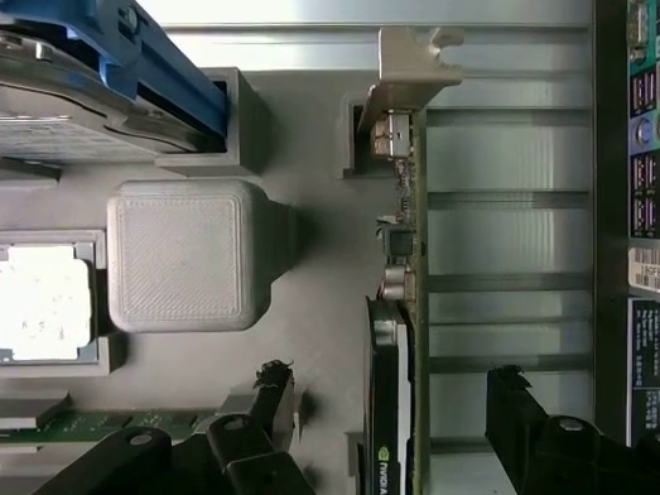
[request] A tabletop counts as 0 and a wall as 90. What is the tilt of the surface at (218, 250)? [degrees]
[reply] 1
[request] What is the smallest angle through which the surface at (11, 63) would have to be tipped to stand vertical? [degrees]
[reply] 10
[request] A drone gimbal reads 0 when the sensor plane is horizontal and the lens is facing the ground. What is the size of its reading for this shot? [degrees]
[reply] 3
